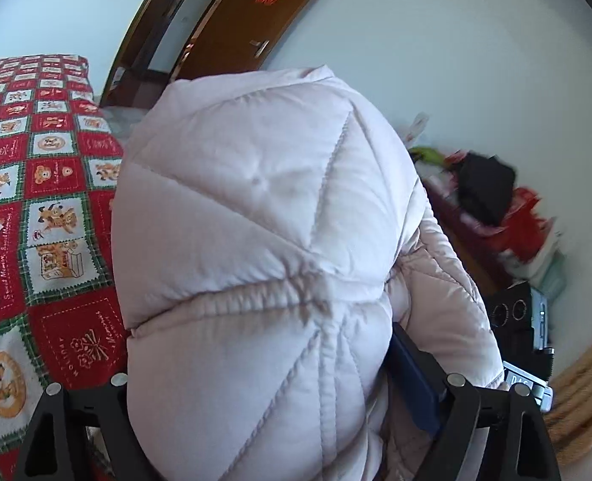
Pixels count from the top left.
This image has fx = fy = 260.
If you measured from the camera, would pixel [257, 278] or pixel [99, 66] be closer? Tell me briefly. Pixel [257, 278] and pixel [99, 66] differ in depth, and the closer of them is pixel [257, 278].
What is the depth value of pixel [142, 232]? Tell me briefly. Pixel [142, 232] lies at roughly 2.8 inches from the camera.
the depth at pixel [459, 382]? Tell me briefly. In this image, the depth of pixel [459, 382] is roughly 2.5 inches.
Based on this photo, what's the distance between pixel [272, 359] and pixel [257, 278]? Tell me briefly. The segment joining pixel [272, 359] and pixel [257, 278] has a length of 0.8 inches.
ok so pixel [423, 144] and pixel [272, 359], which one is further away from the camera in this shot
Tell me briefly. Measured from the camera, the farther of pixel [423, 144] and pixel [272, 359] is pixel [423, 144].
